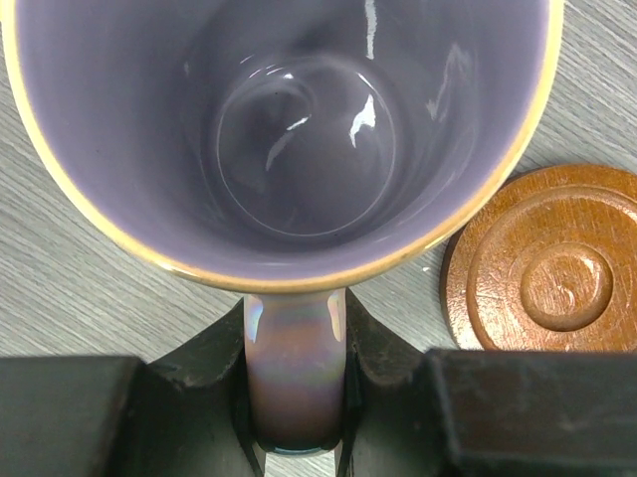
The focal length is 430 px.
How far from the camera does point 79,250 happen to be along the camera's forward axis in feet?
0.665

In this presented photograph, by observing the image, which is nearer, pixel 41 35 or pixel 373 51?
pixel 41 35

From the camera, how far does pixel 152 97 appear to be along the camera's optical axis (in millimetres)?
112

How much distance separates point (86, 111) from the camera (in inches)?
3.28

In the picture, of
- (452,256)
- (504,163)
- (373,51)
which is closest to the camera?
(504,163)

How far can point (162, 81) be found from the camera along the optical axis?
0.116 metres

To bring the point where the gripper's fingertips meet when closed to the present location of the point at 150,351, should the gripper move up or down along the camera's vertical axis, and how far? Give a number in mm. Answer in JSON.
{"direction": "down", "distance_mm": 37}

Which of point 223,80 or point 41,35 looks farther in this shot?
point 223,80

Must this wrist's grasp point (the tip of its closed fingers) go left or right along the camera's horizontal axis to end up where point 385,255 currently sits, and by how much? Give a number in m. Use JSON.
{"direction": "right", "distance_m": 0.017}

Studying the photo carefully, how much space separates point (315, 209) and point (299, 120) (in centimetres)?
3.5

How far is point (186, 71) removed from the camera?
12.8cm

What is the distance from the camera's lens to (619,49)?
7.38 inches

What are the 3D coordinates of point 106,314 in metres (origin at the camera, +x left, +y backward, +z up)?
(0.104, -0.206, -0.037)

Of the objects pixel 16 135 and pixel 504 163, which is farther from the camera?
pixel 16 135

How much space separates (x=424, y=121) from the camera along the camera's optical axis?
0.134 metres

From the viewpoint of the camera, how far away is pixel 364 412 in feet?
0.234

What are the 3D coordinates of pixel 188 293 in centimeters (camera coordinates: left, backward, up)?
(6.2, -20.4, -2.6)

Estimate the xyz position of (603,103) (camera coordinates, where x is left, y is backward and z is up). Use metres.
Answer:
(-0.125, -0.191, 0.059)

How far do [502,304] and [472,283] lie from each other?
0.057ft

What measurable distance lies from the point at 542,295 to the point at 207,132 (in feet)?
0.523

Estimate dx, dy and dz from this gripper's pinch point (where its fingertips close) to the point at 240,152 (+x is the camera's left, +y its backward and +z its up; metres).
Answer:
(0.024, -0.017, 0.052)

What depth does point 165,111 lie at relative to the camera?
4.76 inches

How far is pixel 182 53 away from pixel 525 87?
0.093 m

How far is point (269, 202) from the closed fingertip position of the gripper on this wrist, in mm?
40

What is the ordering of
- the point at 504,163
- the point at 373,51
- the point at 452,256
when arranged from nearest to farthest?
1. the point at 504,163
2. the point at 373,51
3. the point at 452,256

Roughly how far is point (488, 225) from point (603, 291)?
0.062 meters
